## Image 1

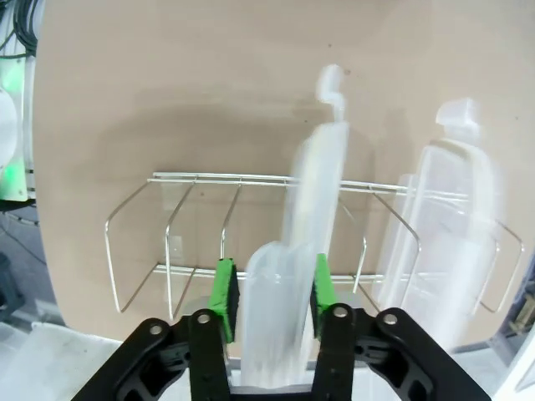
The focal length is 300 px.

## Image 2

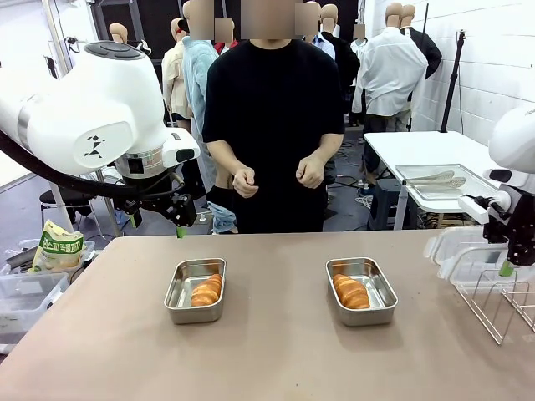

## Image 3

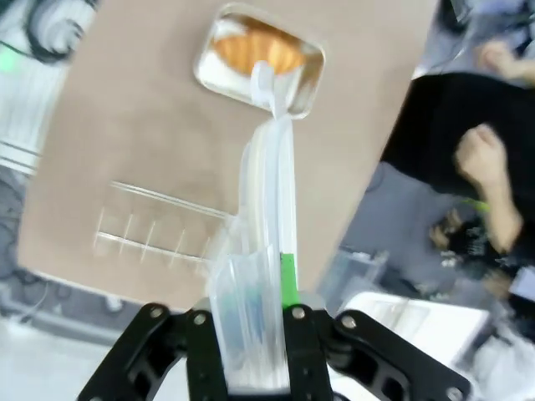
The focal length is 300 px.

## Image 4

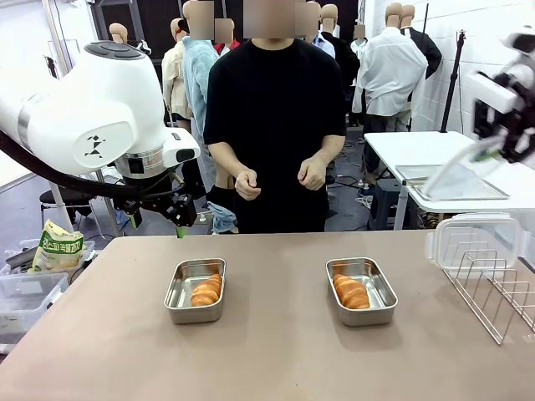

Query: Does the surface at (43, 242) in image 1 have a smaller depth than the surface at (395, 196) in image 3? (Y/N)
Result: Y
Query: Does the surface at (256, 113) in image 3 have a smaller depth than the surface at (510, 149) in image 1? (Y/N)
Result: N
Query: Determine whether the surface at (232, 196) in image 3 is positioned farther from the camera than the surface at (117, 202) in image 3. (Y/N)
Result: Y
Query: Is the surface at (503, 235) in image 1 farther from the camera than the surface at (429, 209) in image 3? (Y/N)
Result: N
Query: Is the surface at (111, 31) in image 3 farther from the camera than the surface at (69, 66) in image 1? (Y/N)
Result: Y
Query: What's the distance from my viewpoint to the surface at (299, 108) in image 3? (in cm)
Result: 48.7
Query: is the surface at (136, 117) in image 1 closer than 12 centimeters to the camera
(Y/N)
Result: N
